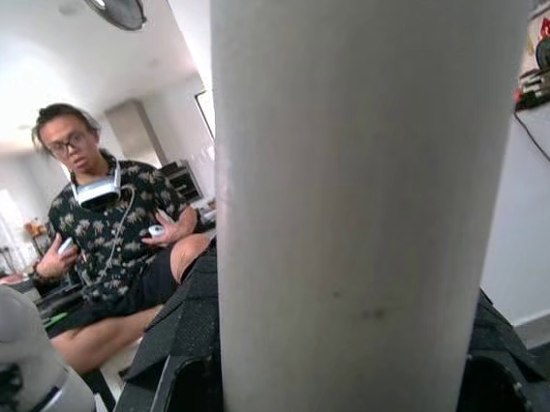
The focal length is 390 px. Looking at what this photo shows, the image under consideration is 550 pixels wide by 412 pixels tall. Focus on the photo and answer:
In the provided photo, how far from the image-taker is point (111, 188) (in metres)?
1.38

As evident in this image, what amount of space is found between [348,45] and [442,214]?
0.083 ft

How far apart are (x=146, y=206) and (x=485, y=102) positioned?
1.51m

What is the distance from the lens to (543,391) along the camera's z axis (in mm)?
61

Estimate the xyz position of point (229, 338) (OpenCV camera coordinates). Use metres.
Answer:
(-0.007, 0.020, 0.059)

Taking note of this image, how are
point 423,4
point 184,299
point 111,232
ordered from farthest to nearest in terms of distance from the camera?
point 111,232, point 184,299, point 423,4

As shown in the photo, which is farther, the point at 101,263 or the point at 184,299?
the point at 101,263

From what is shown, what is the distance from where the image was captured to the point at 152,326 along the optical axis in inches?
2.73

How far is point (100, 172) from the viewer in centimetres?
140.5

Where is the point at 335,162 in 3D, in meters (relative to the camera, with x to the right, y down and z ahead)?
(0.008, -0.006, 0.050)

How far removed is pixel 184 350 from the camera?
61 millimetres

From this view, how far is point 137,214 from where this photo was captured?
1448mm

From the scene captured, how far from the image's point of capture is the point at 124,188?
4.680 ft

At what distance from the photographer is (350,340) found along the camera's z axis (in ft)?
0.18

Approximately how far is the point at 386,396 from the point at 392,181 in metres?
0.03

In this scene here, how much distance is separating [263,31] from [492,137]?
0.03m

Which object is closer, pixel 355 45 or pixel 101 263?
pixel 355 45
